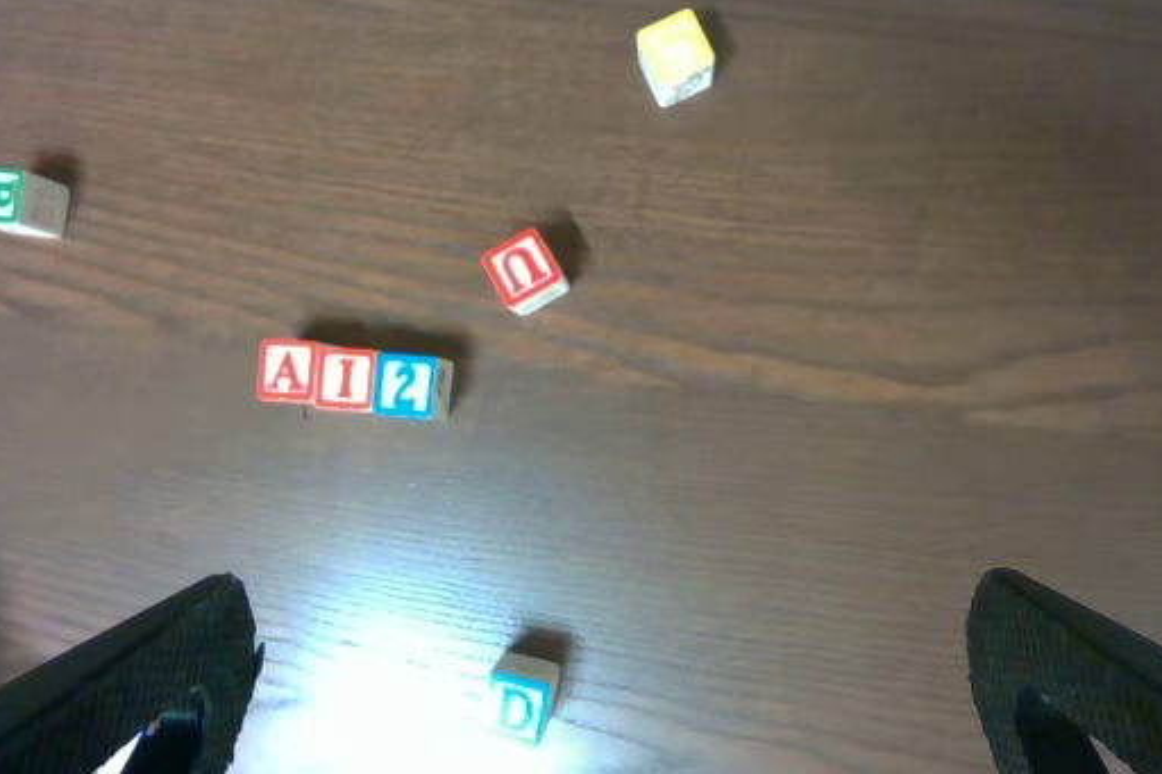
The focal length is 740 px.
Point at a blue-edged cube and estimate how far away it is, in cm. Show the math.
Pixel: (411, 384)
Opposite edges: (410, 418), (416, 355)
Size in the image = √((416 − 410)² + (418 − 355)²) = 63 px
Physical size ≈ 3.1 cm
Distance = focal length × physical size / size in the image = 740 × 3.1 / 63 = 36.4 cm
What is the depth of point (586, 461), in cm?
37.5
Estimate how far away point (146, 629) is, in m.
0.079
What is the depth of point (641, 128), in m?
0.385
